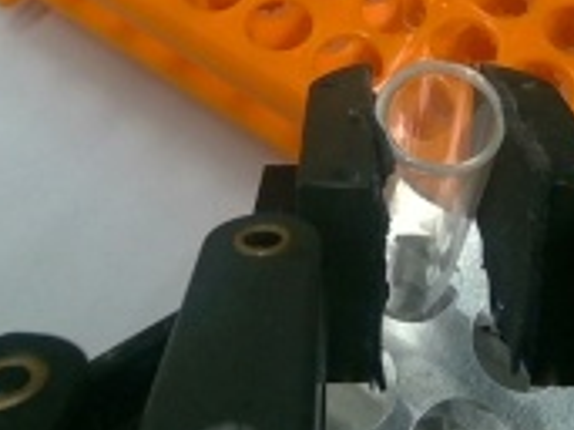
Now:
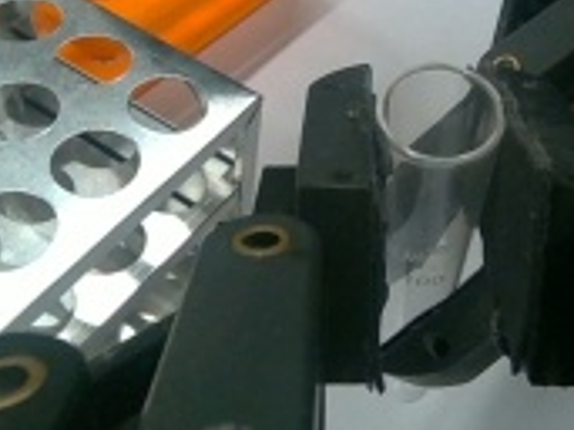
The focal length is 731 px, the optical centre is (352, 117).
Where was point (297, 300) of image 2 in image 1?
on the gripper
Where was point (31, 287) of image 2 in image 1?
out of view
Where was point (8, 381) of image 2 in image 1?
on the gripper
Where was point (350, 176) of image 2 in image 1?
on the gripper
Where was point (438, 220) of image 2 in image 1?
on the gripper
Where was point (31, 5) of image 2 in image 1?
hidden
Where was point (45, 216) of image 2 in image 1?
out of view
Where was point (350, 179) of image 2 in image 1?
on the gripper
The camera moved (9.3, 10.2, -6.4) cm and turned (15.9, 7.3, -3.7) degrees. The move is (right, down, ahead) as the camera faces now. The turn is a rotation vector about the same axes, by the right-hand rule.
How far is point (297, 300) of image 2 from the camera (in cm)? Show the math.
In image 1: it moves with the camera, so can't triangulate
Estimated depth ≈ 6.3 cm
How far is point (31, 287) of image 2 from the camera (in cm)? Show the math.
In image 1: out of view, so can't triangulate
Estimated depth ≈ 13.5 cm
